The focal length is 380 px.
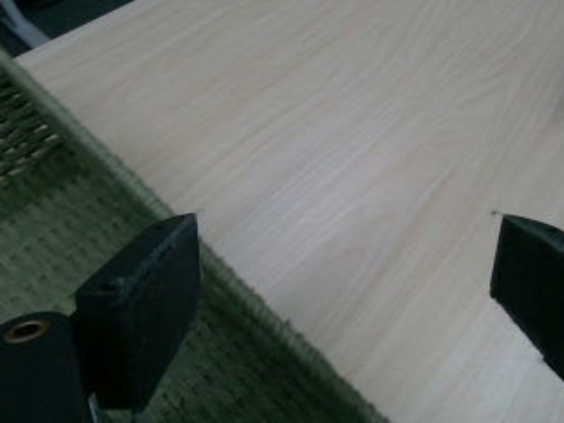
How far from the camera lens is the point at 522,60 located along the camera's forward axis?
0.38 m

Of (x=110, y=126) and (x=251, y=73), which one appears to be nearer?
(x=110, y=126)

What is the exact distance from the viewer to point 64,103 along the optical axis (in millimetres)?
347

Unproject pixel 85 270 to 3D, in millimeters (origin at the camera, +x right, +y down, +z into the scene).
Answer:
(-130, 39, 264)

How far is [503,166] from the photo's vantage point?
30.7 cm

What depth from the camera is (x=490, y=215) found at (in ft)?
0.93

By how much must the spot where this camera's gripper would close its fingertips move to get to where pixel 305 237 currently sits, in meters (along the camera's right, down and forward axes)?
(-0.002, 0.012, 0.166)

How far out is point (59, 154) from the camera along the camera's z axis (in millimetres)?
312

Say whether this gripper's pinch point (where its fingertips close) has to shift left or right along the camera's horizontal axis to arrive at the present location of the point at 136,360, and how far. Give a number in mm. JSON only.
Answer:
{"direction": "left", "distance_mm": 45}

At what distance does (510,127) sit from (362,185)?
0.514ft

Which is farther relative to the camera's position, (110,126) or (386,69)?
(386,69)

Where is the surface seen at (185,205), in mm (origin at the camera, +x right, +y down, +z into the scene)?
(-71, -5, 293)

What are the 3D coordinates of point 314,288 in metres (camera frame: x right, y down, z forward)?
(0.023, 0.052, 0.259)

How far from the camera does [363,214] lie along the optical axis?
28.6cm

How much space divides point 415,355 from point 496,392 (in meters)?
0.05

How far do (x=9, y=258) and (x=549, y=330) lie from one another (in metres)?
0.31

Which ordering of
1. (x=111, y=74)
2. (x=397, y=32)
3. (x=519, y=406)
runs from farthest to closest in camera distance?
1. (x=397, y=32)
2. (x=111, y=74)
3. (x=519, y=406)

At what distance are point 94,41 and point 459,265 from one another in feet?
1.29

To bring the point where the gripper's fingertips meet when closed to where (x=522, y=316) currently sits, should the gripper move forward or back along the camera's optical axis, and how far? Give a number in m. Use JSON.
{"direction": "back", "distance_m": 0.028}

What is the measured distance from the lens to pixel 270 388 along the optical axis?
0.739ft

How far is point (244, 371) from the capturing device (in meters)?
0.23

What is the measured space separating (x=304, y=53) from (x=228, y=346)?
28.4cm

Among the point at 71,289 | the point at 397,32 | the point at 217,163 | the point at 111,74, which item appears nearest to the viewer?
the point at 71,289

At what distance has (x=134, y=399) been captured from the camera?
0.224ft

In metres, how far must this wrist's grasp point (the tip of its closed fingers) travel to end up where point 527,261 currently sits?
0.05

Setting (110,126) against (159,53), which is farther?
(159,53)

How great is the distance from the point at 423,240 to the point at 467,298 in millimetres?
50
